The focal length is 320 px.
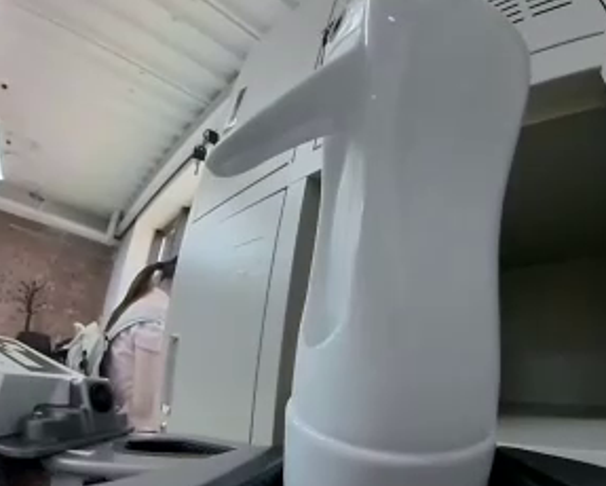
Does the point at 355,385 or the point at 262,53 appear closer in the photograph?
the point at 355,385

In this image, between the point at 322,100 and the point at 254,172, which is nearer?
the point at 322,100

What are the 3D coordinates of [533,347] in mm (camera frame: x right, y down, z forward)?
(358, 162, 398)

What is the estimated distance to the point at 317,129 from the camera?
81mm

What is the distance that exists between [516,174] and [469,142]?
0.242m

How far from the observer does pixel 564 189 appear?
0.799 feet

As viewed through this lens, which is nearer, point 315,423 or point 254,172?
point 315,423

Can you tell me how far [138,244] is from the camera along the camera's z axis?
3781mm

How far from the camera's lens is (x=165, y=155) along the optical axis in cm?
298.3

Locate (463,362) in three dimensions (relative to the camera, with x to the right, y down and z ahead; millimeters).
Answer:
(31, 24, 54)

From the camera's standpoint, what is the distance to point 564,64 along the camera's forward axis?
13.5cm

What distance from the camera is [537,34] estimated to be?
0.156 metres

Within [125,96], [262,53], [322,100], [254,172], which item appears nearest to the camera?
[322,100]

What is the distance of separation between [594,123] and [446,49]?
21.3cm

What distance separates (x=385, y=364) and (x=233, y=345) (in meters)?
0.272

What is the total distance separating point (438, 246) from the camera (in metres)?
0.058

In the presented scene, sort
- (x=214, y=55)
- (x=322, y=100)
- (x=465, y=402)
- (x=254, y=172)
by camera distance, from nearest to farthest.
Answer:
1. (x=465, y=402)
2. (x=322, y=100)
3. (x=254, y=172)
4. (x=214, y=55)

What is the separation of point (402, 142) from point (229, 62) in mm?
2228

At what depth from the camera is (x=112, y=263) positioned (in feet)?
13.854

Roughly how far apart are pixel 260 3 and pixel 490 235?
1.927 metres

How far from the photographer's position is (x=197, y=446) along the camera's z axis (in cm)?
15.7

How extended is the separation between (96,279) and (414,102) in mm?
4890

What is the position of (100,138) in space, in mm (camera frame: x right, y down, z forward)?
(-1840, -949, 2758)
